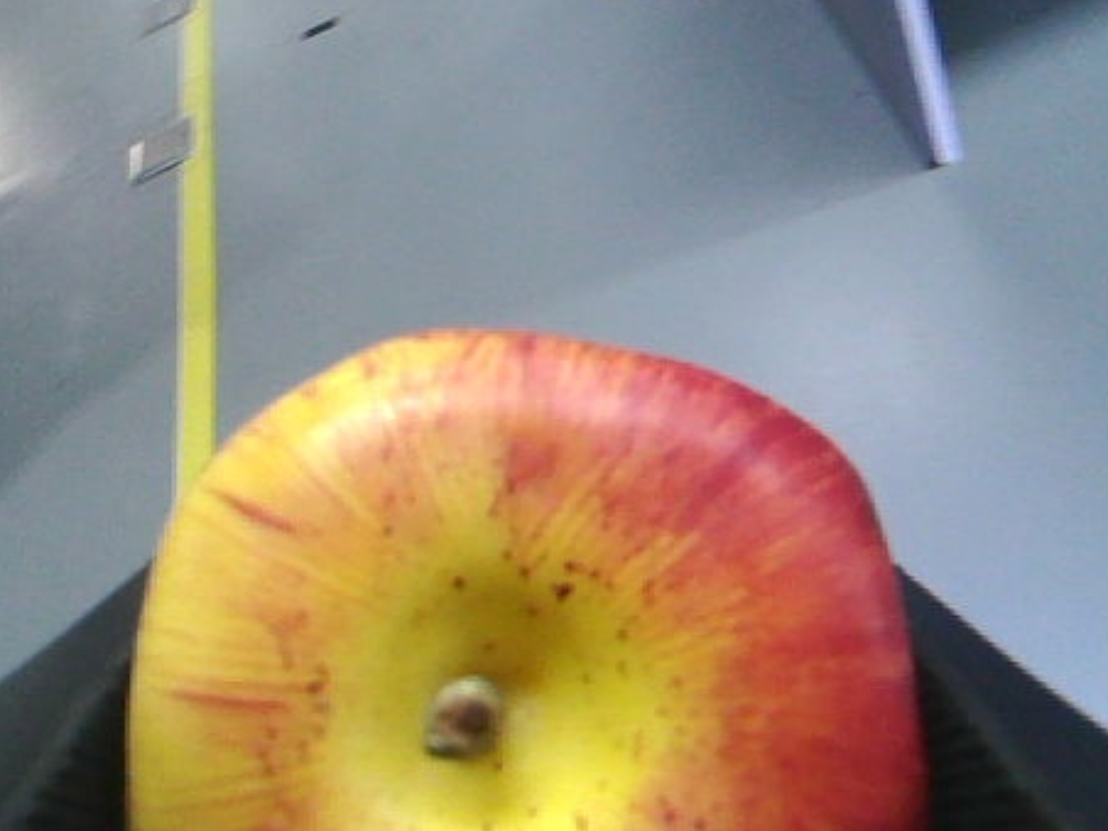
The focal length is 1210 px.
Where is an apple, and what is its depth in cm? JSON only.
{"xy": [525, 650], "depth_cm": 9.3}
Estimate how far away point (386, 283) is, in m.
1.659
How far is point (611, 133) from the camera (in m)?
1.648
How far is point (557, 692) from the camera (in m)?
0.093
